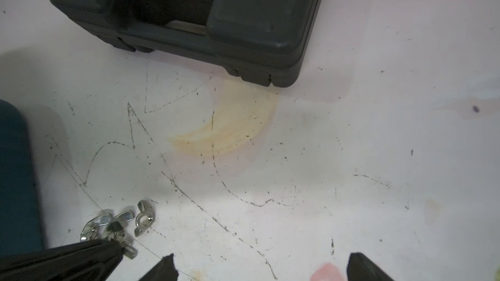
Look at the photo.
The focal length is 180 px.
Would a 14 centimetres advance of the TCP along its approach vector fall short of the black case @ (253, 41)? No
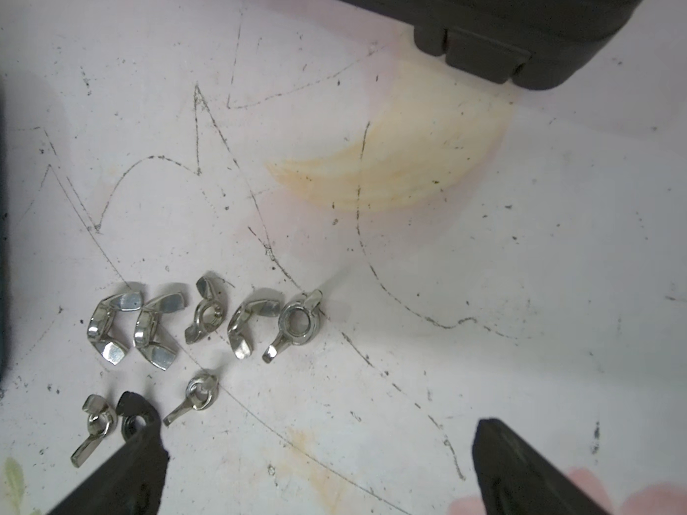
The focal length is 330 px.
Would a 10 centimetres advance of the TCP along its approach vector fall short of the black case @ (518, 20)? No
